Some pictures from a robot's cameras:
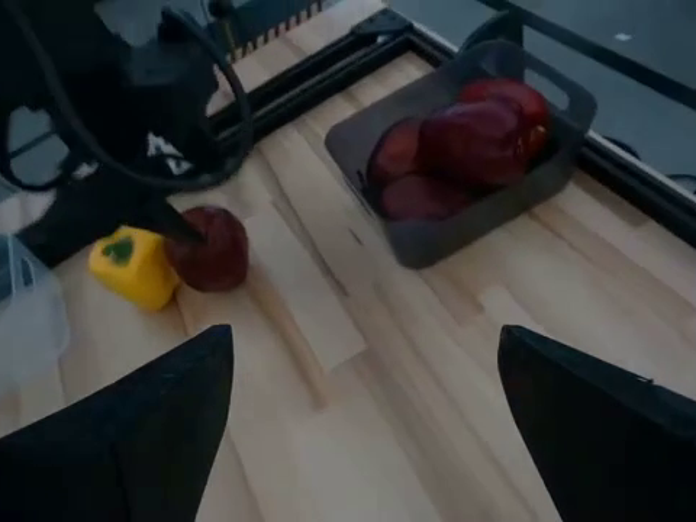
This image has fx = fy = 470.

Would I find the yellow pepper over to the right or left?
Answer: left
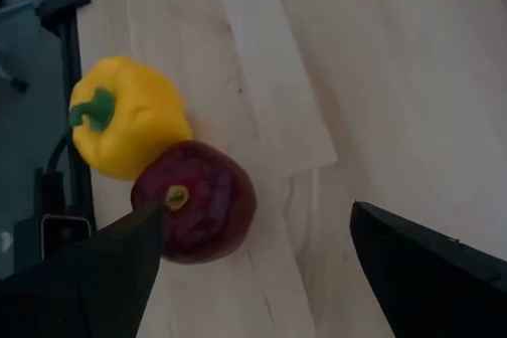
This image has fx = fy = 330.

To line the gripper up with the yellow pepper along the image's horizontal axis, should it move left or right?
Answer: left
